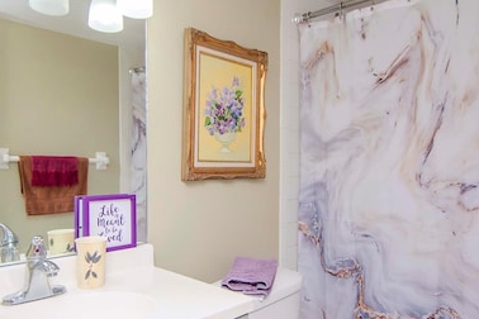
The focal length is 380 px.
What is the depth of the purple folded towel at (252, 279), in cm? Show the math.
Edge pixels: (222, 279), (274, 279)
Physical size ≈ 20.2 cm
Apparent size = 274 - 222 = 52 px
Depth = focal length · physical size / apparent size = 380 · 20.2 / 52 = 147.6 cm
